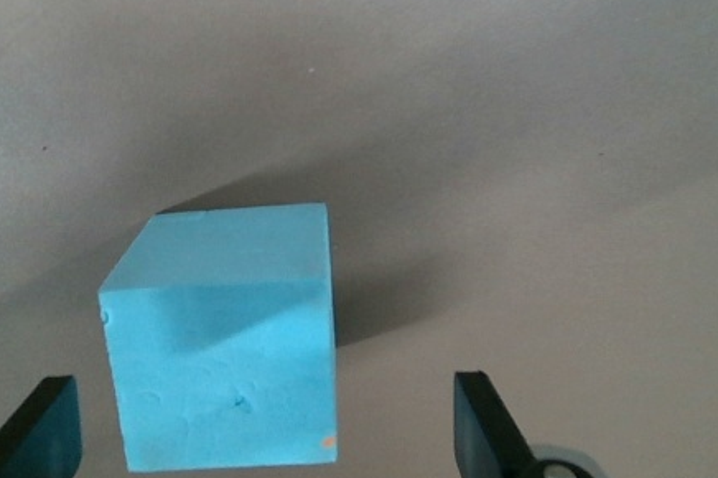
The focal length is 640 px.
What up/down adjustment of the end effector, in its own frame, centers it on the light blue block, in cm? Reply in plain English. In the wrist view, the vertical jog that puts the tool tip in line with the light blue block is 0.9 cm up.
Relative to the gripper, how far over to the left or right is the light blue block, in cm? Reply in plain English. The TCP must translate sideways to align with the light blue block, by 1.4 cm to the left.
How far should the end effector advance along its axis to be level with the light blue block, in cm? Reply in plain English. The gripper's remaining advance to be level with the light blue block is 0.7 cm.
